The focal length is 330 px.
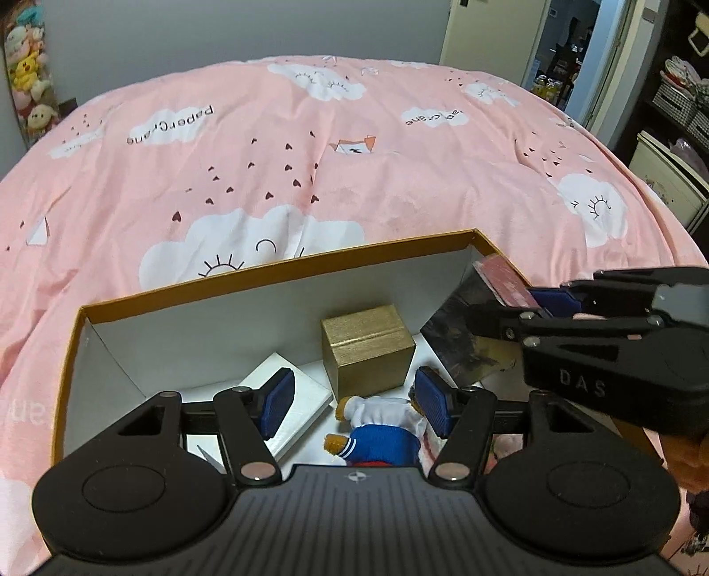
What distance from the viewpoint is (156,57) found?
3.867ft

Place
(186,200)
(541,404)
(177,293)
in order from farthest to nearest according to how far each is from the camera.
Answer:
1. (186,200)
2. (177,293)
3. (541,404)

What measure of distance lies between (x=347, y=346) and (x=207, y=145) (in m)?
0.41

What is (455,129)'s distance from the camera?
22.97 inches

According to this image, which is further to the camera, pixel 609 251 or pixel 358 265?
pixel 609 251

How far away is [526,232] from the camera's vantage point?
32.9 cm

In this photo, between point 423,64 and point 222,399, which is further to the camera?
point 423,64

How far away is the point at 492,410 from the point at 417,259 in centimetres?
16.1

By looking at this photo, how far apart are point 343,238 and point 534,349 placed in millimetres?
250

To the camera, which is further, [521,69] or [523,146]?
[521,69]

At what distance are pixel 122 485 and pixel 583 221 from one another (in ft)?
1.74

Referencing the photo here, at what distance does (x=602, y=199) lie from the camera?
43.1cm

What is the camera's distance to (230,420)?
3.31 inches

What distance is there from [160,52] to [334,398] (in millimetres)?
1945

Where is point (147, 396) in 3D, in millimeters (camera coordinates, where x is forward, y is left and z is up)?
(236, 181, -87)

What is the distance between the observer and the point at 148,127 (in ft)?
1.46

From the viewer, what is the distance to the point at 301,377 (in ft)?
0.79

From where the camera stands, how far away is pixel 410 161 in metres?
0.38

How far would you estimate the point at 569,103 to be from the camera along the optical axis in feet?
7.97

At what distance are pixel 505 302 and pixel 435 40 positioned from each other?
7.104 feet

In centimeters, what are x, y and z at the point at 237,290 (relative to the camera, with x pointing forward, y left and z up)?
(20.1, 7.5, 0.3)

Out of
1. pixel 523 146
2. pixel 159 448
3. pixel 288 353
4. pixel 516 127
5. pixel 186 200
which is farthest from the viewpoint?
pixel 516 127

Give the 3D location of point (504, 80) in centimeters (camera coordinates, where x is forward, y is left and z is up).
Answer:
(100.1, -58.0, 84.7)
